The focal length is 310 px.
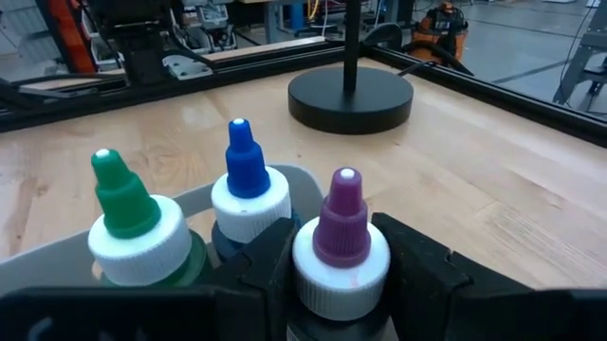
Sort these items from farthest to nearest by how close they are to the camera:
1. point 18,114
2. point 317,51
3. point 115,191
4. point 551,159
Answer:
point 317,51, point 18,114, point 551,159, point 115,191

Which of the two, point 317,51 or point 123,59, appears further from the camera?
point 317,51

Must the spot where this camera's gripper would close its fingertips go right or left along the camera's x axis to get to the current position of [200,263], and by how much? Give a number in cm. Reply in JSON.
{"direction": "left", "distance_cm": 4.7}

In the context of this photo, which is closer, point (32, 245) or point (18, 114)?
point (32, 245)

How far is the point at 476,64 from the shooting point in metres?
3.06

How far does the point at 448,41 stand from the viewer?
2.44 m

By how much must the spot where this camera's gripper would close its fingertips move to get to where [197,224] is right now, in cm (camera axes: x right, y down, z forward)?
(-9.1, 2.1, 12.1)

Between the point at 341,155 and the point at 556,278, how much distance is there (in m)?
0.18

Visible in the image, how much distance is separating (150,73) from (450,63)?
8.625 ft

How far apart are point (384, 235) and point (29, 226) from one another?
0.27 m

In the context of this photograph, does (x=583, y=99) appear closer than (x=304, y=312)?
No

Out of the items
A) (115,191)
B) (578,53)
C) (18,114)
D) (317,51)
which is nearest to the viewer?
(115,191)

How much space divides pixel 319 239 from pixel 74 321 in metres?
0.06

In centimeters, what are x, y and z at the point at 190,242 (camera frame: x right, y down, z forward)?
(-3.9, 2.4, 10.5)

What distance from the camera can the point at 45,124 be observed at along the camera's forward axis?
0.37 meters

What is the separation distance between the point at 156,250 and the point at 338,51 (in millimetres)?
505

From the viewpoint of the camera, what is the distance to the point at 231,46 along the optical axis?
193.8cm

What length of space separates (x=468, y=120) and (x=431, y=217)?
18.2 cm

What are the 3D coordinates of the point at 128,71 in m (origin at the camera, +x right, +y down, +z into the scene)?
(-0.232, -0.133, 0.403)

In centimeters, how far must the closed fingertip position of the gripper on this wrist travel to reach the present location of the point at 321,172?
17.2

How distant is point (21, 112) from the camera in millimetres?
356

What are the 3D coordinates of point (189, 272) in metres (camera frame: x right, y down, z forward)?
(-0.039, 0.033, 0.103)

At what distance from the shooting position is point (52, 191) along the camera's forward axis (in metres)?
0.27

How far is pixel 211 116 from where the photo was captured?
0.38 meters

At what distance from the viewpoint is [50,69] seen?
2.00 m

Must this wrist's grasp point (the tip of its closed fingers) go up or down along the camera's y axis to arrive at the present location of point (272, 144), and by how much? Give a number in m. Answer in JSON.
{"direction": "up", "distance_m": 0.047}

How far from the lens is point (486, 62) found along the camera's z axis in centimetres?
312.8
